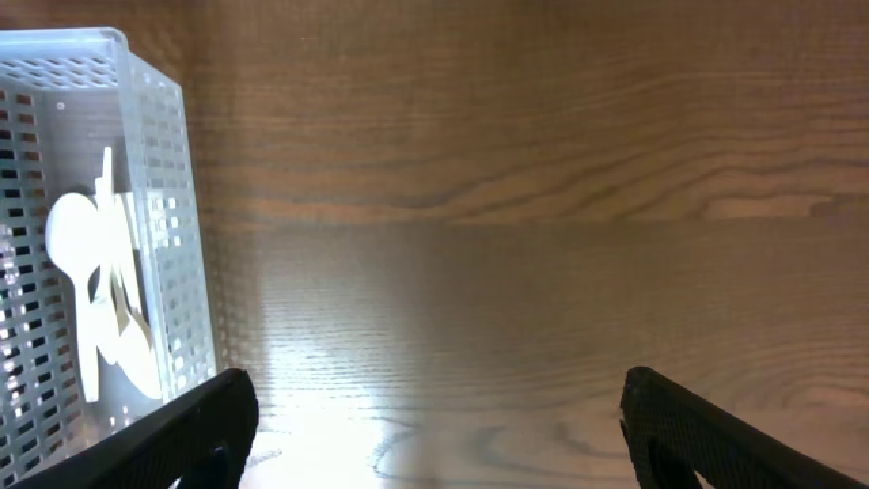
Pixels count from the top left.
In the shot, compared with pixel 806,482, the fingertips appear higher.
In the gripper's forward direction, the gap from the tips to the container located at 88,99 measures 27.4 cm.
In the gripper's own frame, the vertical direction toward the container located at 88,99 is up.
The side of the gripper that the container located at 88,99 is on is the left.
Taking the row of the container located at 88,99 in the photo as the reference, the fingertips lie below it.
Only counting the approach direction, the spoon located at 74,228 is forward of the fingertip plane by 23.4 cm.
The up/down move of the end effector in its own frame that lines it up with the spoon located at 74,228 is 5.8 cm down.
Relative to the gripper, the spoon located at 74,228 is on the left.
